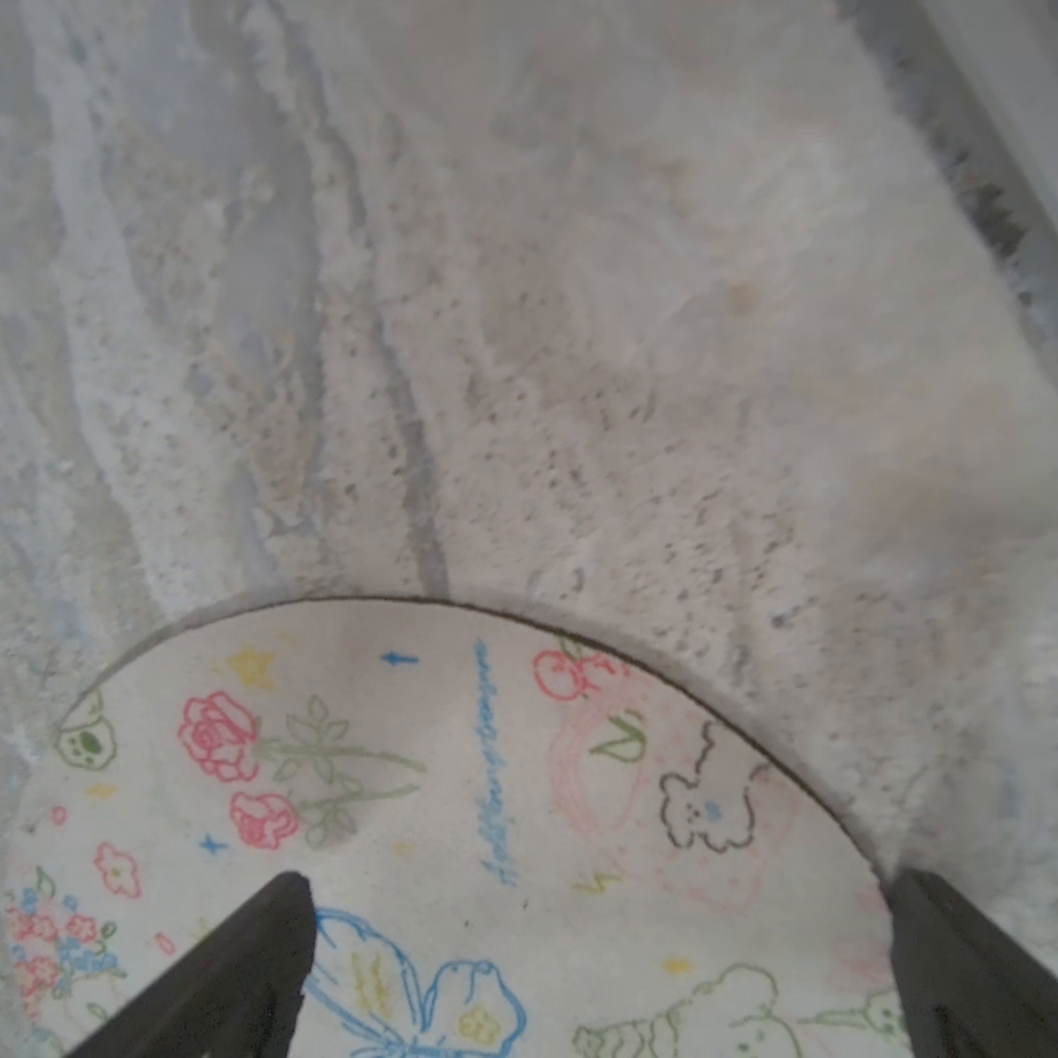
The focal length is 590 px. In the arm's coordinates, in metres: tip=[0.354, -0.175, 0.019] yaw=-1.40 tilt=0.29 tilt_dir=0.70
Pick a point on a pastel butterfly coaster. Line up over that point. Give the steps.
Pastel butterfly coaster: pixel (464, 825)
Going straight down, the gripper lands at: (613, 863)
Gap right in the picture ≈ -0.026 m
Gap up in the picture ≈ 0.004 m
Picture right, in the arm's axes = (cos(yaw), sin(yaw)) = (cos(-1.40), sin(-1.40)) = (0.170, -0.985)
Picture up, in the arm's axes = (-sin(yaw), cos(yaw)) = (0.985, 0.170)
Move = gap right × picture right + gap up × picture up = -0.026 × (0.170, -0.985) + 0.004 × (0.985, 0.170) = (0.000, 0.026) m
New position = tip + move = (0.354, -0.175) + (0.000, 0.026) = (0.354, -0.149) m
Distance to move = √(0.000² + 0.026²) = 0.026 m
Lined up to begin with (within 0.02 m)? 0.026 ≥ 0.02, so no
